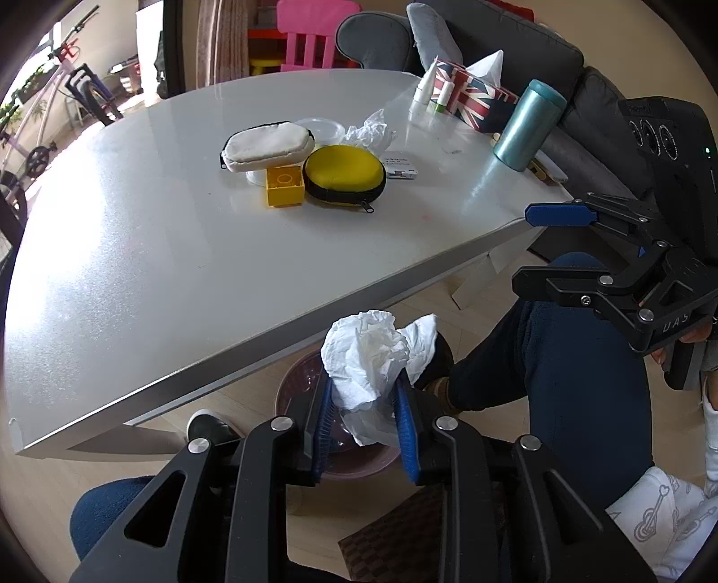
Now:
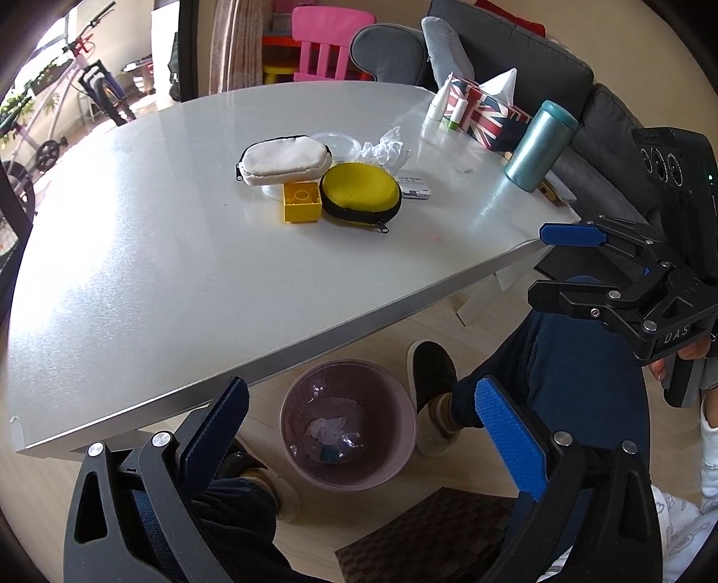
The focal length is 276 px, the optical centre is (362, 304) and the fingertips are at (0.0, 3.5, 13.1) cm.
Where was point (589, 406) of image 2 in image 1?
[588, 385]
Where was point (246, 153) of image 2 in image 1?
[229, 141]
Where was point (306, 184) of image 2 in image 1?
[289, 168]
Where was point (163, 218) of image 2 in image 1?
[150, 211]
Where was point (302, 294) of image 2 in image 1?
[287, 276]
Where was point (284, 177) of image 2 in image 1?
[266, 162]
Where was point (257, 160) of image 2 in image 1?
[240, 148]
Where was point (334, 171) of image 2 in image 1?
[317, 154]
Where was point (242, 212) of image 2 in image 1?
[228, 200]
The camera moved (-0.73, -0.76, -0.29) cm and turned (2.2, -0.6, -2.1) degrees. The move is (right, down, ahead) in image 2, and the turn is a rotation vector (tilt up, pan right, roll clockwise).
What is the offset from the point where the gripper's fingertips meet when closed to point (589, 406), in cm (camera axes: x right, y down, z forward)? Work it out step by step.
Same point in image 1: (588, 385)
Lens distortion: too large to triangulate
Depth ≈ 16.3 cm
Right of the camera ≈ 19.3 cm
Down from the camera ≈ 8.7 cm
From the fingertips = (right, down, depth) - fingertips = (19.3, 8.7, 16.3) - (0.0, 3.5, 13.1) = (19.3, 5.2, 3.2) cm
Between the fingers? no
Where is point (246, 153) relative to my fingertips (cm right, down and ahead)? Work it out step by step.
Same point in image 1: (229, 141)
Lens distortion: too large to triangulate
Depth ≈ 21.8 cm
Right of the camera ≈ -11.1 cm
Down from the camera ≈ -14.4 cm
From the fingertips = (right, down, depth) - fingertips = (-11.1, -14.4, 21.8) - (0.0, 3.5, 13.1) = (-11.1, -17.9, 8.7) cm
Between the fingers? no
